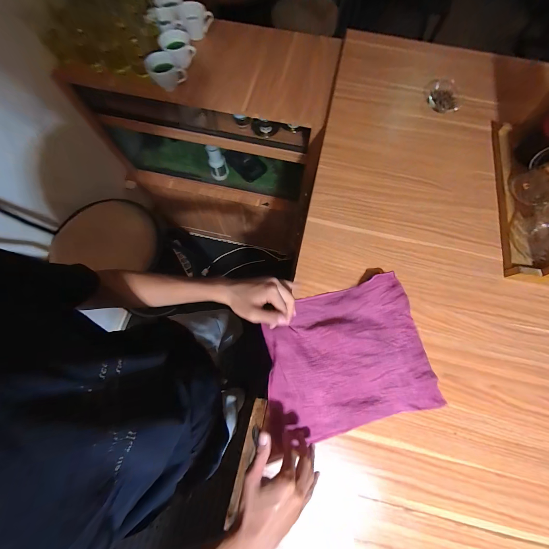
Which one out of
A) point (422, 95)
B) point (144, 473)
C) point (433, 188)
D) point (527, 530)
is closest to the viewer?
point (144, 473)

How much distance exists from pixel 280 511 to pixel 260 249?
4.589 ft

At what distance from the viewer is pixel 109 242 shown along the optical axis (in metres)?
0.900

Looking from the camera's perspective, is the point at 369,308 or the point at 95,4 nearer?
the point at 369,308

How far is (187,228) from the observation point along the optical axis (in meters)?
1.633

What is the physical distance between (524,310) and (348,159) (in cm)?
55.3

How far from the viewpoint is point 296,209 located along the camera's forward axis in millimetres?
1182

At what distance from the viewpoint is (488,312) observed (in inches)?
21.53

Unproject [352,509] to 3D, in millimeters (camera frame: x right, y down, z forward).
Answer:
(143, 429, 441)

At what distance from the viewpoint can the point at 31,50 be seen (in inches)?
29.07

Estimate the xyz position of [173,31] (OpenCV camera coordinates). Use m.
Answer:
(-0.318, -0.761, 0.755)

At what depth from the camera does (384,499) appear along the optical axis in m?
0.443

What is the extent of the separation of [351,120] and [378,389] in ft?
2.353

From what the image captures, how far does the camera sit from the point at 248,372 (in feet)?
4.775

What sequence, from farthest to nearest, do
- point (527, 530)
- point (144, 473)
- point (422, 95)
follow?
point (422, 95), point (527, 530), point (144, 473)

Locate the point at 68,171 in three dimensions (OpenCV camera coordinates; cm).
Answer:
(-92.1, -46.2, 107.5)

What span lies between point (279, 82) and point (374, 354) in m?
0.862

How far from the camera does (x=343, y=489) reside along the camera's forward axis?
449mm

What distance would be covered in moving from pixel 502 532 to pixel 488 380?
25.4 centimetres

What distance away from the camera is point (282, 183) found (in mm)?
1175

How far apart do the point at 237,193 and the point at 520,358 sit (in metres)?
1.134

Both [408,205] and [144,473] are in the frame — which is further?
[408,205]

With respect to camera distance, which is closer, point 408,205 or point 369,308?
point 369,308
